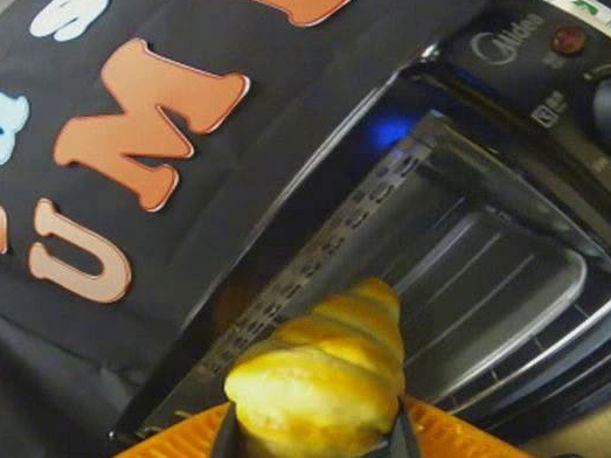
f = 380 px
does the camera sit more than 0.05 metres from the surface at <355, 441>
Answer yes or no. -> yes
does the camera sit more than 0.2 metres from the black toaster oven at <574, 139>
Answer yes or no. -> no
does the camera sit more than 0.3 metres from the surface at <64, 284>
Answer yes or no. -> yes
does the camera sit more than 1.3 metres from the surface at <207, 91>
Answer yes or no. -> no
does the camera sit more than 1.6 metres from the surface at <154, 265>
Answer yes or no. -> no
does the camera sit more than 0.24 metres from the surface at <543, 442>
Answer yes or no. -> no
